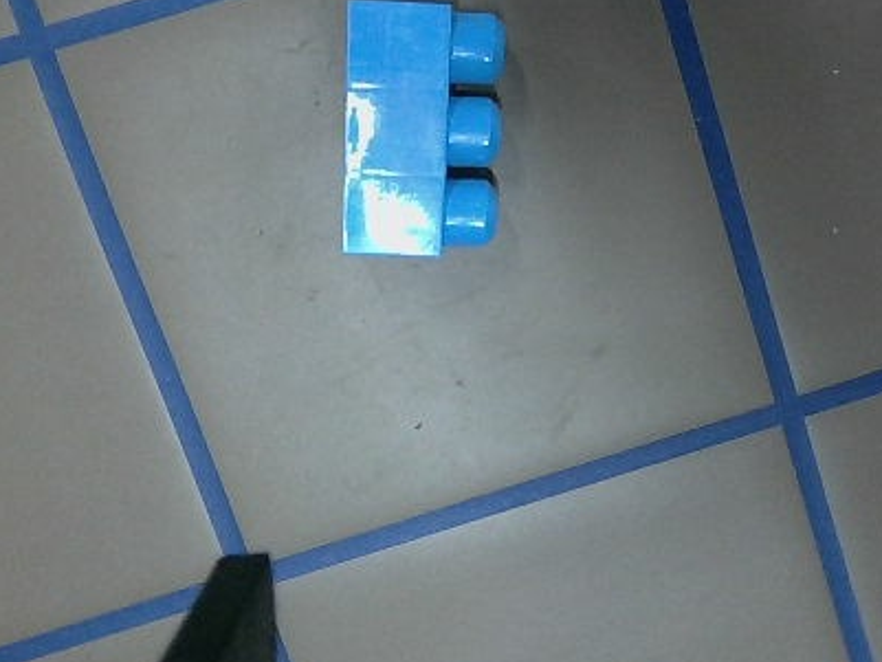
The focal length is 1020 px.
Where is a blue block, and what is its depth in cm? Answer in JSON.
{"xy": [414, 49], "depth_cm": 36.7}
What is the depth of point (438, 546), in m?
0.431
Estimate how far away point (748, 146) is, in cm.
41.1
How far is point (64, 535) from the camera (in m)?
0.422
